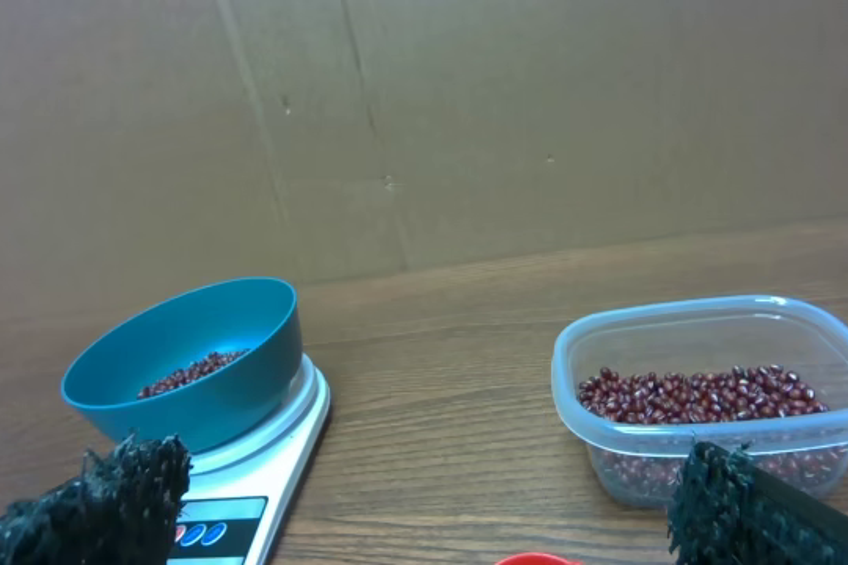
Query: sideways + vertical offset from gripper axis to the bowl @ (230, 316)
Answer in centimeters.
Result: Go 18.5 cm left and 14.4 cm down.
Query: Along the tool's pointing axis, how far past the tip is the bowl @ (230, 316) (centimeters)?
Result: About 32.3 cm along the axis.
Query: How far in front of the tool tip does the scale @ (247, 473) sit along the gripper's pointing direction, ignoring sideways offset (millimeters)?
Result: Roughly 186 mm ahead of the tips.
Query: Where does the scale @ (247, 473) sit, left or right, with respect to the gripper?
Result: I'm going with left.
